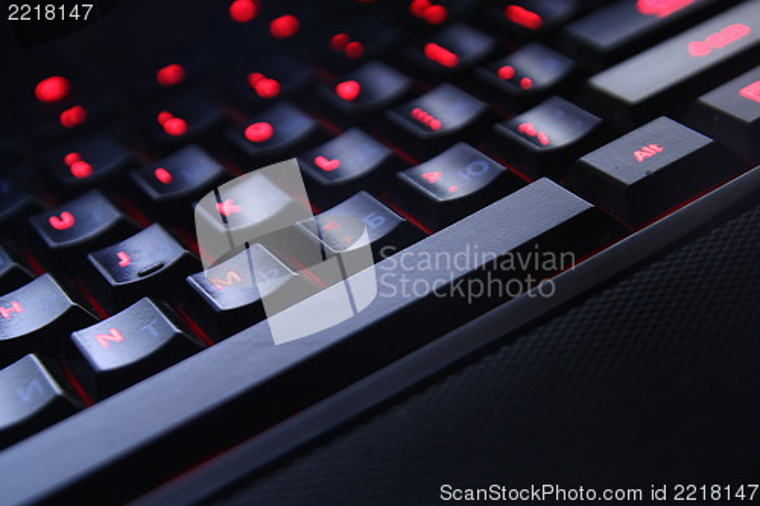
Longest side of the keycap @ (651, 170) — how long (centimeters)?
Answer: I'd say 2.3 cm.
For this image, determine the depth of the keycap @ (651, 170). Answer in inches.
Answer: Estimated at 7.7 in.
